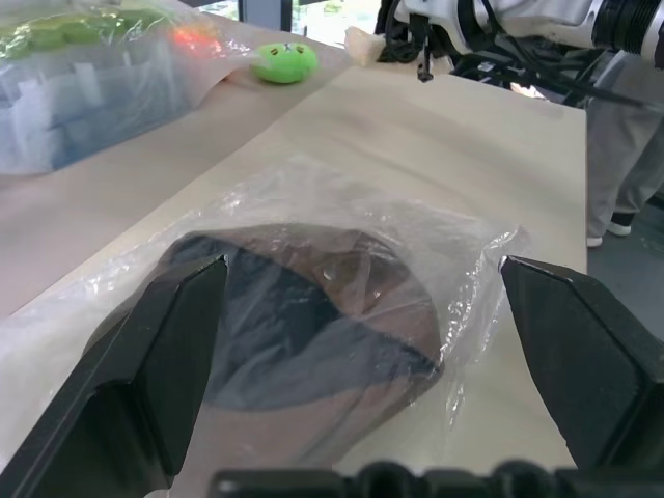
> How far do you reckon the point at column 249, row 204 is from the cap seen at column 311, row 311? (in millimeters) A rough figure will do.
Around 143 mm.
> Can you tell how far the cap seen at column 311, row 311 is from the camera? (in millimeters) A rough figure will do.
Around 270 mm.
> how much behind the point at column 181, row 348 is the point at column 249, row 204
(in millimeters) A rough figure will do.
Around 298 mm.
> For this photo, is the point at column 186, row 220 or the point at column 375, row 298 closer to the camera?
The point at column 375, row 298.
> The point at column 181, row 467 — depth? (in millimeters) A rough figure will do.
Around 72 mm.
> If I'm looking through this camera, how far away is the point at column 184, row 338? (in millimeters) A rough figure will do.
Around 74 mm.
